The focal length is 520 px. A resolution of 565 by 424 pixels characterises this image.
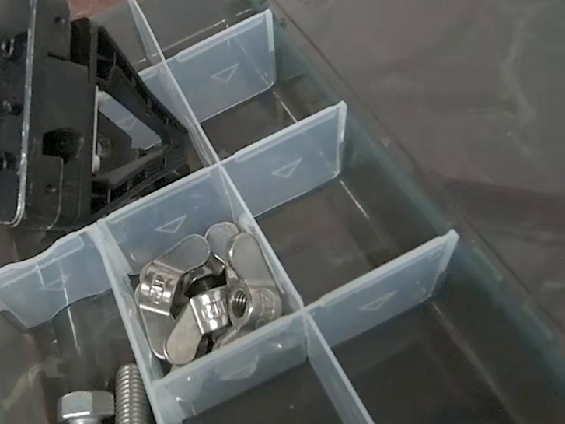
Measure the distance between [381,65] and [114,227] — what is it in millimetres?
193

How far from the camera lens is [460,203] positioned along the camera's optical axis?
0.958 feet

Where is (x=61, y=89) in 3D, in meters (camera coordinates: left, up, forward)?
(0.064, 0.033, 0.141)

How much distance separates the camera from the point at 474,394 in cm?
24.6

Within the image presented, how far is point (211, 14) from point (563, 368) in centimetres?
26.6

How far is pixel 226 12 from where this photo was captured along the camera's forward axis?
1.175 ft

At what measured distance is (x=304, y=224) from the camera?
0.942ft

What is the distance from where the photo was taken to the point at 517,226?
28.5 cm

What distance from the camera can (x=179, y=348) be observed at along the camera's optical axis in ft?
0.760

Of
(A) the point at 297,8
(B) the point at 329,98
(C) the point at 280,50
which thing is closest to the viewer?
(B) the point at 329,98

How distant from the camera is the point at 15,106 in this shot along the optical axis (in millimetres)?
137

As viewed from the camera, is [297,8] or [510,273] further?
[297,8]

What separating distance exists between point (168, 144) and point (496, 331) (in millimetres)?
145

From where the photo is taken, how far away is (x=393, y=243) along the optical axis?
0.276 m

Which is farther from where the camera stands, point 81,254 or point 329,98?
point 329,98

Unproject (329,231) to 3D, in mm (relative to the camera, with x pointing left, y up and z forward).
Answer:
(-20, -8, 285)

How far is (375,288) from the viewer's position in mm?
221

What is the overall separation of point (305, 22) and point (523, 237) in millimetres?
174

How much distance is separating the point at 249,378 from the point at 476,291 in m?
0.095

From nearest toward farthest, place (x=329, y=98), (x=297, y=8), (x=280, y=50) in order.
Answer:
1. (x=329, y=98)
2. (x=280, y=50)
3. (x=297, y=8)

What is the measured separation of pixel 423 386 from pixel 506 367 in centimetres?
3.2

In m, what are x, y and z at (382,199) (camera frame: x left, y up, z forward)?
(-0.043, 0.006, 0.268)

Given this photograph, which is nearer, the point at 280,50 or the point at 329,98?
the point at 329,98
